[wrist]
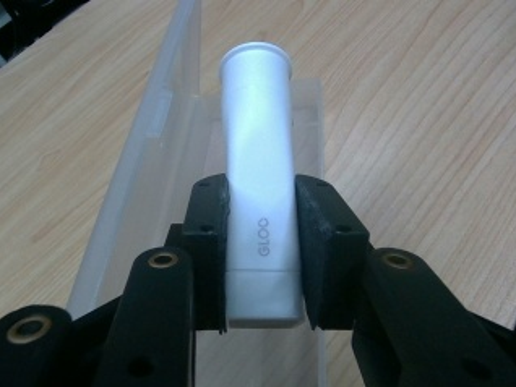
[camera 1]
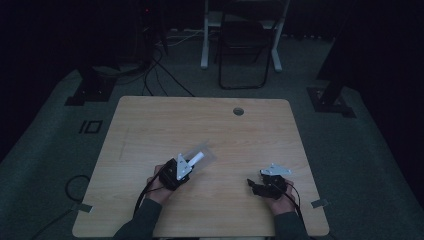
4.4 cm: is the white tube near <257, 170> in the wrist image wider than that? No
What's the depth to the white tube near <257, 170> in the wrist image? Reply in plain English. It's roughly 9.9 cm from the lens.
